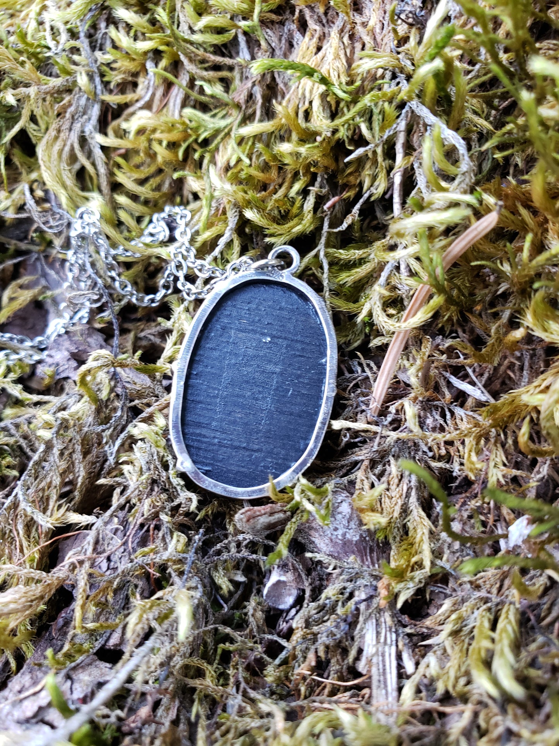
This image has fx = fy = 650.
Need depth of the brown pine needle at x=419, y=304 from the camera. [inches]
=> 3.0
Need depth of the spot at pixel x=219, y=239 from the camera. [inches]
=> 3.6
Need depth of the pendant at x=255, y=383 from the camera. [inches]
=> 3.4
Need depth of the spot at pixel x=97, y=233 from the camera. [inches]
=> 3.7
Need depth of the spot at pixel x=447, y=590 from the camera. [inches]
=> 2.8
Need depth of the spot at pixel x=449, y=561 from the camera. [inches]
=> 2.8
